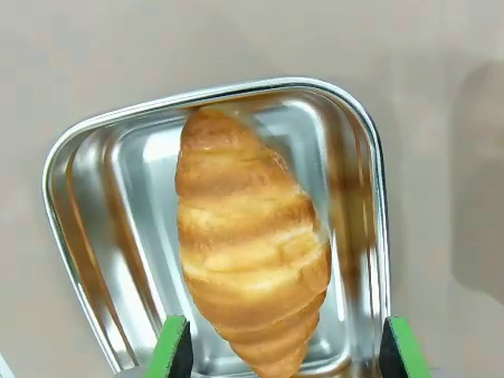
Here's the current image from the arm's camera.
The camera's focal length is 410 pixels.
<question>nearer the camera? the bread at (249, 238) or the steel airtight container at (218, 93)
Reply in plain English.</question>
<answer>From the camera's viewpoint, the closer of the bread at (249, 238) and the steel airtight container at (218, 93) is the steel airtight container.</answer>
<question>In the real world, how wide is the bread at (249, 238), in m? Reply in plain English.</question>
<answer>The real width of the bread at (249, 238) is roughly 0.064 meters.</answer>
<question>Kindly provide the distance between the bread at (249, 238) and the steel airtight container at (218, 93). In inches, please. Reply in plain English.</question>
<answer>The Euclidean distance from the bread at (249, 238) to the steel airtight container at (218, 93) measures 2.4 inches.</answer>
